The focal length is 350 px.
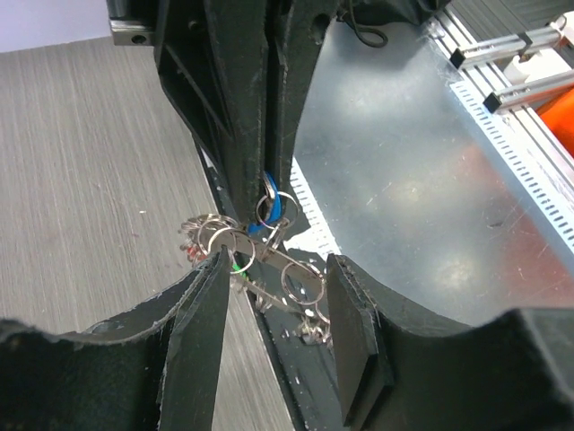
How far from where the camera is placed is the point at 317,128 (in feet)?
1.862

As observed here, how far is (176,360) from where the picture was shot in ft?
0.247

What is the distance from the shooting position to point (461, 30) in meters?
0.714

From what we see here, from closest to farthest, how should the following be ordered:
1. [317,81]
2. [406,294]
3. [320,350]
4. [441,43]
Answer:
[320,350]
[406,294]
[317,81]
[441,43]

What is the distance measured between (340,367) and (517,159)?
613 millimetres

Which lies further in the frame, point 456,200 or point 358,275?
point 456,200

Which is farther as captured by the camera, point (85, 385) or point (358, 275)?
point (358, 275)

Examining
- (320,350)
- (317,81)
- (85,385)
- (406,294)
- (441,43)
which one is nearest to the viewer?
(85,385)

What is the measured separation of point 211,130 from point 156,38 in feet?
0.136

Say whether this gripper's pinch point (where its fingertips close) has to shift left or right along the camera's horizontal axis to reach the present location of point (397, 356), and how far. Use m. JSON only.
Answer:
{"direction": "right", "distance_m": 0.024}

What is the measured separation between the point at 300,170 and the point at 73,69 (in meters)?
0.405

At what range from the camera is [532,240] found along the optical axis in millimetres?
524

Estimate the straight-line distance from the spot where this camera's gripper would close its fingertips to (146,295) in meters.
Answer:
0.340

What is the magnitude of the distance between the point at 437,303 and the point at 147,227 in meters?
0.400

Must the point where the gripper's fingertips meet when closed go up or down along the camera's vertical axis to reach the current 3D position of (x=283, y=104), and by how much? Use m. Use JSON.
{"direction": "up", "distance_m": 0.059}

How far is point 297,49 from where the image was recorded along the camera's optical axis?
120 millimetres

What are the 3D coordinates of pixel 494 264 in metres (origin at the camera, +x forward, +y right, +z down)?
(0.501, 0.297, 0.067)

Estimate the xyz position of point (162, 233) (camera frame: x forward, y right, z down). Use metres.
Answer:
(0.469, -0.167, 0.022)

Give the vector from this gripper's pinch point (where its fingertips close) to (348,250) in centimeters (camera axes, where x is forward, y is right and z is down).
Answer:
(33.7, 8.7, 2.7)

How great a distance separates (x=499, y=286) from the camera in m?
0.487

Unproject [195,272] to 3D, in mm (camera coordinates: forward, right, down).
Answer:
(114, -30, 18)

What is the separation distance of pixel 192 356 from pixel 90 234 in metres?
0.437

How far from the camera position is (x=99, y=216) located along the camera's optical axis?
46.8 cm

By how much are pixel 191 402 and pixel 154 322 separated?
0.027 meters

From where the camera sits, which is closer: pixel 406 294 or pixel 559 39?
pixel 406 294

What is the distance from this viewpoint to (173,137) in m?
0.533

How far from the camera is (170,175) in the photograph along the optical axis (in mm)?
506
